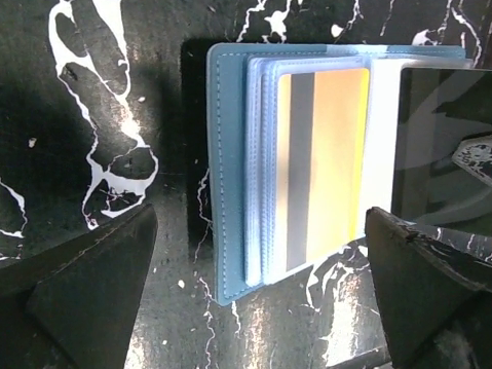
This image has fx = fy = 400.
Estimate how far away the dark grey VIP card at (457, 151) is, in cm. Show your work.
True size ≈ 8.5 cm
Edge pixels: (452, 228), (463, 70)
Size in the image = sqrt((463 - 452)^2 + (228 - 70)^2) = 158 px
Depth = focal length * true size / size in the image = 400 * 8.5 / 158 = 21.5 cm
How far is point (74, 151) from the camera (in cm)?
14.1
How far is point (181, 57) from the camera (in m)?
0.150
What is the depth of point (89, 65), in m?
0.136
